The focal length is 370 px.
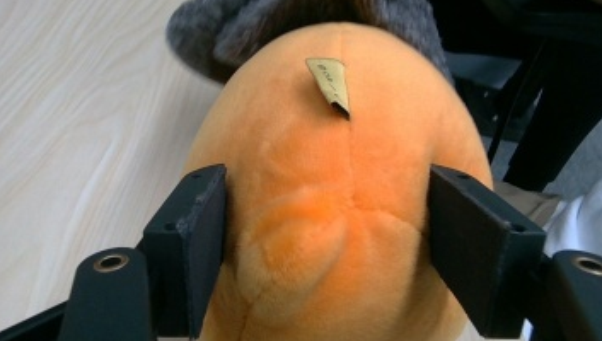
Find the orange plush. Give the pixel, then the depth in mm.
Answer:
(340, 174), 87 mm

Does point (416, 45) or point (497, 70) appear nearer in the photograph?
point (416, 45)

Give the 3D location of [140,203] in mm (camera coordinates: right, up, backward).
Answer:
(-84, -17, -191)

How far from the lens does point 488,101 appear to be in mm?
1428

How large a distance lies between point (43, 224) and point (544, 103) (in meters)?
0.502

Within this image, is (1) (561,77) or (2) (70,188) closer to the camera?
(2) (70,188)

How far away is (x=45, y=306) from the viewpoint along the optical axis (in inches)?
6.04

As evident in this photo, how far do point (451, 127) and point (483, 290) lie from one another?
0.156 ft

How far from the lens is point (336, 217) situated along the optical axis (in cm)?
8.3

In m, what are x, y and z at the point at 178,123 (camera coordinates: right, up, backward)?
(-0.077, 0.030, -0.232)

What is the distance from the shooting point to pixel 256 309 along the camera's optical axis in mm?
82

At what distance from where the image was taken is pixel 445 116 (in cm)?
10.4

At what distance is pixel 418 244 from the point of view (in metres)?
0.090

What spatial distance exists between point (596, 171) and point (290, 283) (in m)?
1.570

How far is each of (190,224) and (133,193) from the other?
0.143m

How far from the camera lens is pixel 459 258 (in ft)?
0.267

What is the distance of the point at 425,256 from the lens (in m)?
0.091

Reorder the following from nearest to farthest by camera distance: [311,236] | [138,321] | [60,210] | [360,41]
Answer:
[138,321]
[311,236]
[360,41]
[60,210]
